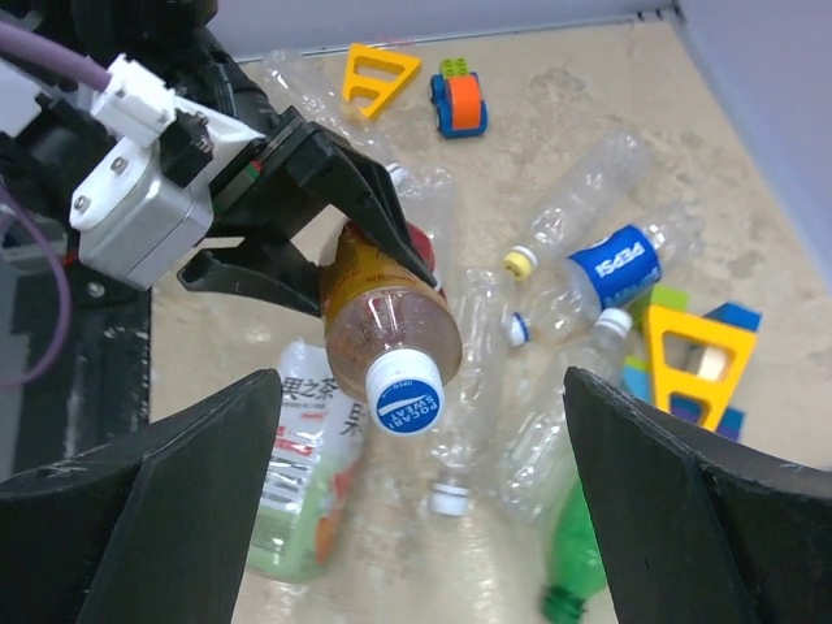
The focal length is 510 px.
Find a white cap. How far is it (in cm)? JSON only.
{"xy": [406, 395], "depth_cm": 19.4}
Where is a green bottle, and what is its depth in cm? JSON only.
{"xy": [576, 566], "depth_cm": 38.4}
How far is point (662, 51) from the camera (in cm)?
68.8
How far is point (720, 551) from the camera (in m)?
0.070
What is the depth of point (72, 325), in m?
0.490
